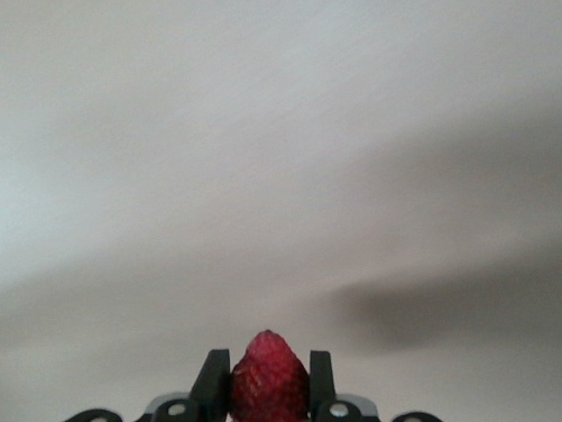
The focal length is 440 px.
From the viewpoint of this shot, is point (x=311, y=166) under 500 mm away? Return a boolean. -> true
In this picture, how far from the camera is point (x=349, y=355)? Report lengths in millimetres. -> roughly 231 mm
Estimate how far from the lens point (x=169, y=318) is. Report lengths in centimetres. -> roughly 26.4 cm
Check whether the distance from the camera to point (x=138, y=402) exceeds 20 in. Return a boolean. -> false
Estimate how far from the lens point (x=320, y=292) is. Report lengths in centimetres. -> roughly 22.8 cm
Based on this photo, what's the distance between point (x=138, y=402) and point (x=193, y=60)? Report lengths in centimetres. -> roughly 22.0 cm
